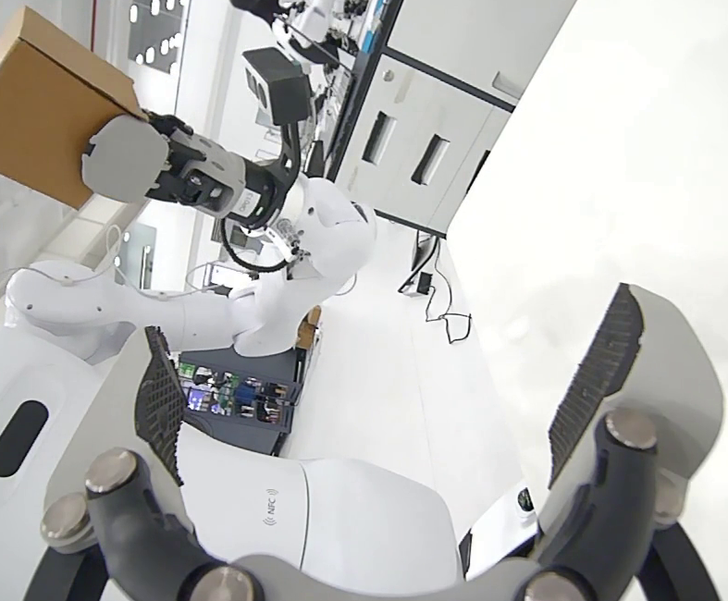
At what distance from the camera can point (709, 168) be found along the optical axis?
338 mm

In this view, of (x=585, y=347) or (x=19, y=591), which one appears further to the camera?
(x=585, y=347)

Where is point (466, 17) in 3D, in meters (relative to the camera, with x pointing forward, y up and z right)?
(0.821, 0.546, 0.193)

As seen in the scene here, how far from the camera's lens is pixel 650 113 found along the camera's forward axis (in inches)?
16.42

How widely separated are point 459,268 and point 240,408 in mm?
3990

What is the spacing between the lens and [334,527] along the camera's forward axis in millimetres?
450

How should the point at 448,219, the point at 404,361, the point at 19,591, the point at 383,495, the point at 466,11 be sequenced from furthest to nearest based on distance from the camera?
the point at 404,361 → the point at 448,219 → the point at 466,11 → the point at 383,495 → the point at 19,591

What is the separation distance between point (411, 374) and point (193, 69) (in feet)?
18.723

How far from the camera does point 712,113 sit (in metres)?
0.346

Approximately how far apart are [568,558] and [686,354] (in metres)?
0.046

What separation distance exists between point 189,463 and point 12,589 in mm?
164

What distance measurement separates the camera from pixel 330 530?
446 millimetres

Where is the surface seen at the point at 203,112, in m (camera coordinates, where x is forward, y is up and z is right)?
(6.425, 2.664, -2.289)

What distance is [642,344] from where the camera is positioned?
0.082 metres

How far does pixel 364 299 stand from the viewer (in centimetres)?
379.6

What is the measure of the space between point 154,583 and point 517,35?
1007 mm

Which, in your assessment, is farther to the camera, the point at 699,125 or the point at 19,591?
the point at 699,125

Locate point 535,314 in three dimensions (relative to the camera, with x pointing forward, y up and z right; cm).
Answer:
(51.0, -1.7, 20.1)

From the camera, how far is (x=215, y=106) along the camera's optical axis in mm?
6355

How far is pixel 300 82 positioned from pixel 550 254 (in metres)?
0.343

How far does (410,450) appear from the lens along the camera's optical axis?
7.229 feet

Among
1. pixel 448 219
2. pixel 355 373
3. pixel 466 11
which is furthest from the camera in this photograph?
pixel 355 373

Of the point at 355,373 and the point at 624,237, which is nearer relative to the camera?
the point at 624,237
